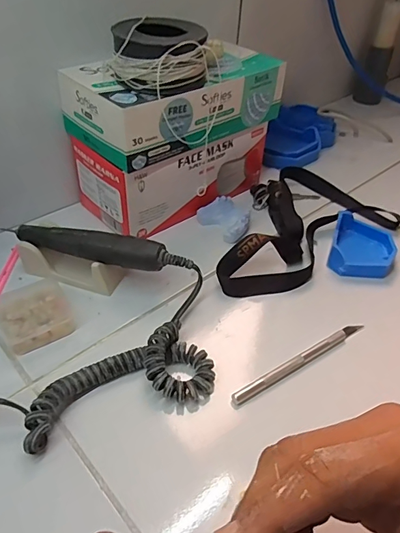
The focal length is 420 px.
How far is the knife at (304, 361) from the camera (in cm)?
33.9
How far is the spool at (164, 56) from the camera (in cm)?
38.0
